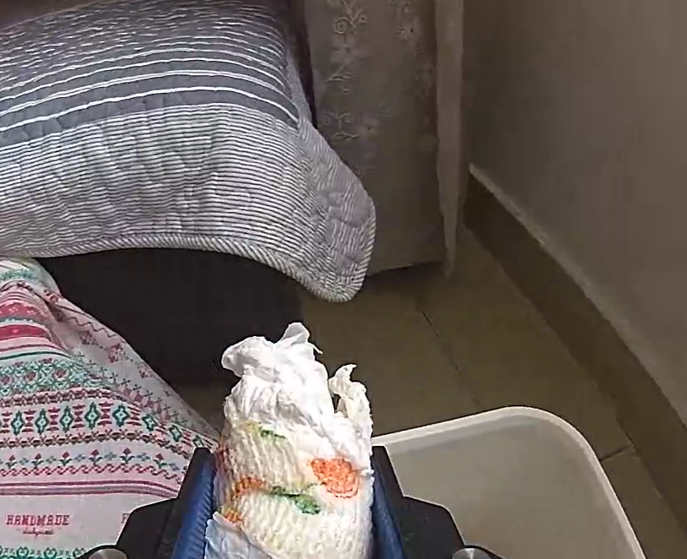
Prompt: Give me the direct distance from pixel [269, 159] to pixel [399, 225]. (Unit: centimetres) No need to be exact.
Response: ~32 cm

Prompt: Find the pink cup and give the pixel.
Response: This image doesn't seem to have a pink cup in it.

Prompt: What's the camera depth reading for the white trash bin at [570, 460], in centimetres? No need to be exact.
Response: ~27 cm

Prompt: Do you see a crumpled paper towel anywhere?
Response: yep

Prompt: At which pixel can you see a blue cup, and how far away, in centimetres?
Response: No blue cup in view, so I can't say.

